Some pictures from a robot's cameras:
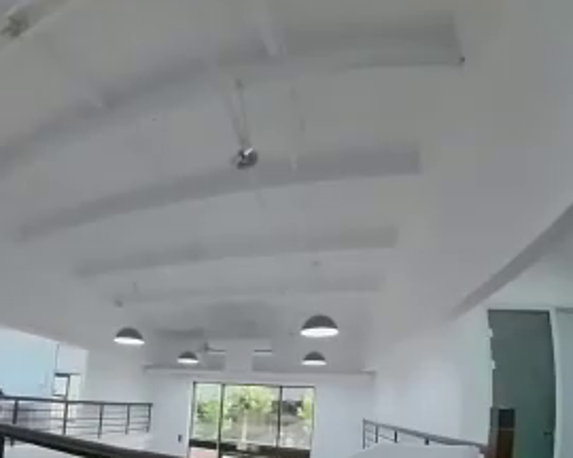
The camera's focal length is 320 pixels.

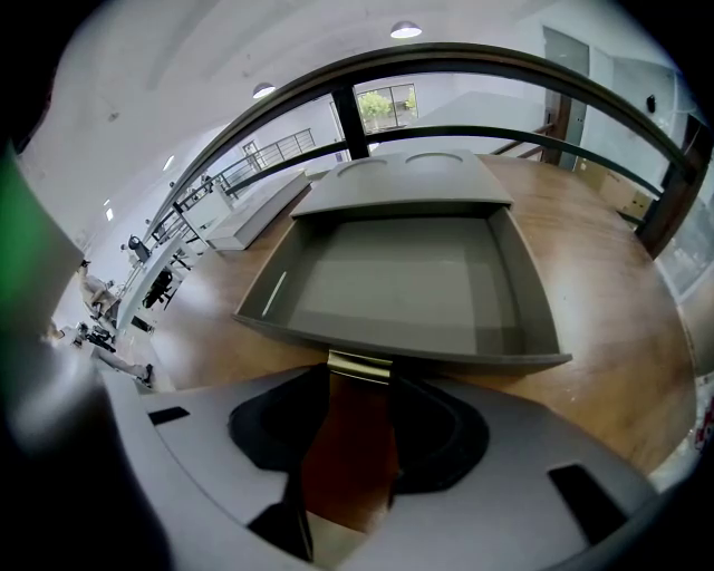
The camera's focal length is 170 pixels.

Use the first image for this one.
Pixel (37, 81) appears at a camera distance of 234 cm.
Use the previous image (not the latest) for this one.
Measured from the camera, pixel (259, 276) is 650 cm away.
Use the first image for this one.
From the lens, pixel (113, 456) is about 95 cm away.
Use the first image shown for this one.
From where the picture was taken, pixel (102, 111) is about 285 cm away.
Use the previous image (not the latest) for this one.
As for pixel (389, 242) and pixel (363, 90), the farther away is pixel (389, 242).
